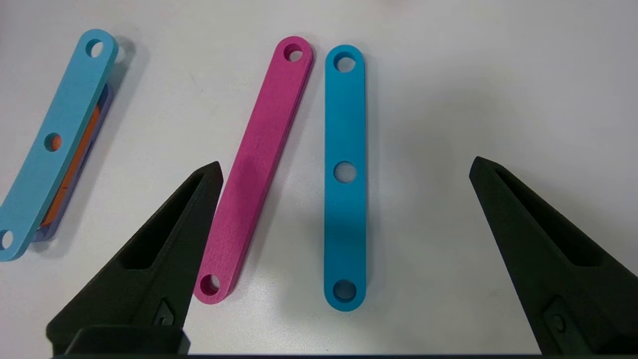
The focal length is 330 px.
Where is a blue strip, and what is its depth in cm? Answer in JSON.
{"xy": [345, 174], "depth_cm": 14.8}
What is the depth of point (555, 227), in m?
0.089
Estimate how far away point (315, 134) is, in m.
0.152
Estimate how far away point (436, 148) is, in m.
0.145
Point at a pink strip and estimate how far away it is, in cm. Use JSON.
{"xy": [254, 169], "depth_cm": 14.6}
